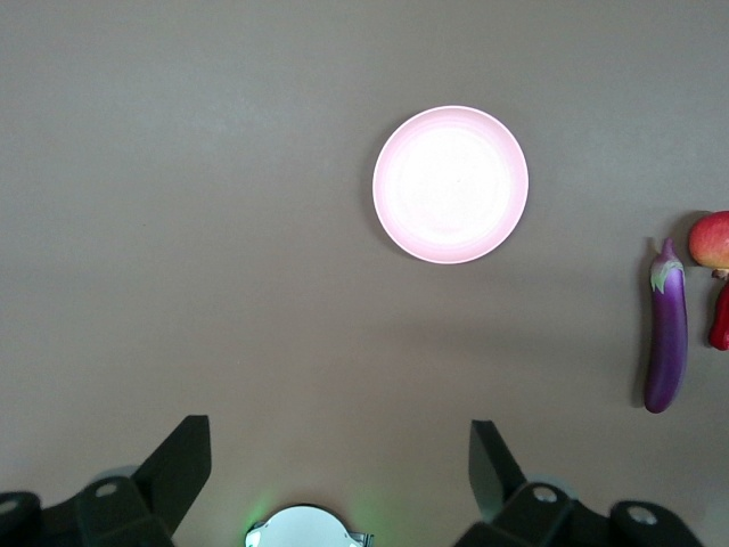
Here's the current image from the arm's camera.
From the lens, point column 643, row 450 is about 668 millimetres away.
For point column 115, row 527 versus point column 492, row 95, closer to the camera is point column 115, row 527.
Seen from the camera, point column 624, row 488 lies at a depth of 682 millimetres.
